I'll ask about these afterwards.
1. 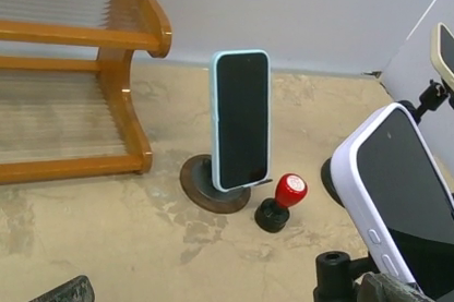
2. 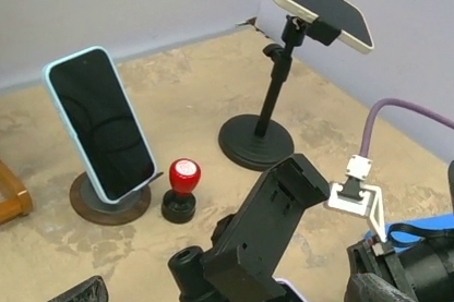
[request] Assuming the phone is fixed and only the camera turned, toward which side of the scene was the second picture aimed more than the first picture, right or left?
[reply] Right.
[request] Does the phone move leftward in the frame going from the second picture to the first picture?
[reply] No.
